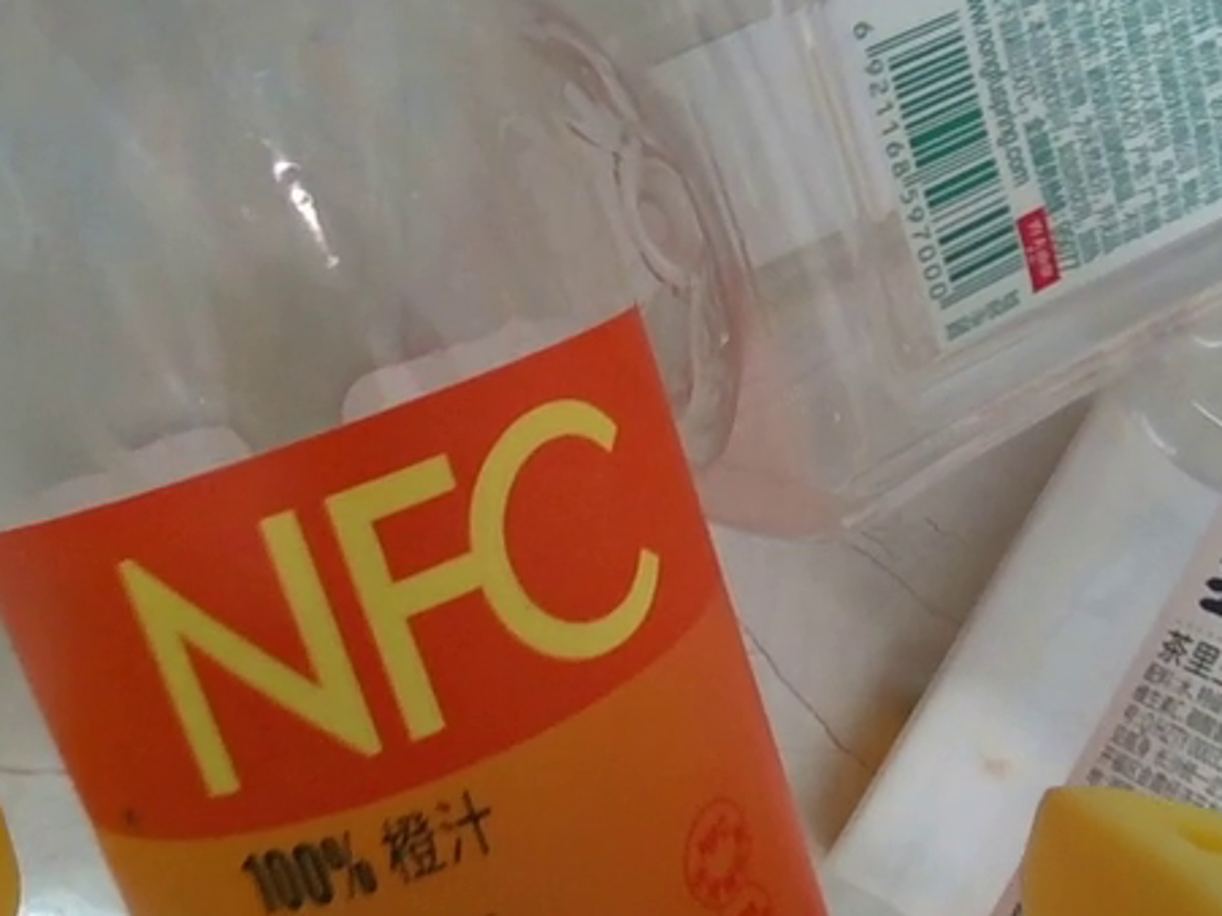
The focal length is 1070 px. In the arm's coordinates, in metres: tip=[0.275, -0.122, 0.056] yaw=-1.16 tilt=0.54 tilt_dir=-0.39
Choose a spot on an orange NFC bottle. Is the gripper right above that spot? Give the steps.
Orange NFC bottle: at (323, 288)
Spot straight below the gripper: (519, 845)
Error right in the picture ≈ -0.008 m
Error up in the picture ≈ 0.050 m
Picture right, in the arm's axes = (cos(yaw), sin(yaw)) = (cos(-1.16), sin(-1.16)) = (0.399, -0.917)
Picture up, in the arm's axes = (-sin(yaw), cos(yaw)) = (0.917, 0.399)
Move = error right × picture right + error up × picture up = -0.008 × (0.399, -0.917) + 0.050 × (0.917, 0.399) = (0.043, 0.027) m
New position = tip + move = (0.275, -0.122) + (0.043, 0.027) = (0.318, -0.095) m
Length of the move = √(0.043² + 0.027²) = 0.051 m
Lined up (within 0.02 m)? 0.051 ≥ 0.02, so no
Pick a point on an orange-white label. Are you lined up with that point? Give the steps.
Orange-white label: at (396, 684)
Spot straight below the gripper: (519, 845)
Error right in the picture ≈ -0.017 m
Error up in the picture ≈ 0.023 m
Picture right, in the arm's axes = (cos(yaw), sin(yaw)) = (cos(-1.16), sin(-1.16)) = (0.399, -0.917)
Picture up, in the arm's axes = (-sin(yaw), cos(yaw)) = (0.917, 0.399)
Move = error right × picture right + error up × picture up = -0.017 × (0.399, -0.917) + 0.023 × (0.917, 0.399) = (0.014, 0.025) m
New position = tip + move = (0.275, -0.122) + (0.014, 0.025) = (0.289, -0.097) m
Length of the move = √(0.014² + 0.025²) = 0.029 m
Lined up (within 0.02 m)? 0.029 ≥ 0.02, so no
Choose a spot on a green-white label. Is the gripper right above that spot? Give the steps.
Green-white label: at (1171, 52)
Spot straight below the gripper: (519, 845)
Error right in the picture ≈ 0.047 m
Error up in the picture ≈ 0.067 m
Picture right, in the arm's axes = (cos(yaw), sin(yaw)) = (cos(-1.16), sin(-1.16)) = (0.399, -0.917)
Picture up, in the arm's axes = (-sin(yaw), cos(yaw)) = (0.917, 0.399)
Move = error right × picture right + error up × picture up = 0.047 × (0.399, -0.917) + 0.067 × (0.917, 0.399) = (0.080, -0.016) m
New position = tip + move = (0.275, -0.122) + (0.080, -0.016) = (0.355, -0.138) m
Length of the move = √(0.080² + (-0.016)²) = 0.082 m
Lined up (within 0.02 m)? 0.082 ≥ 0.02, so no
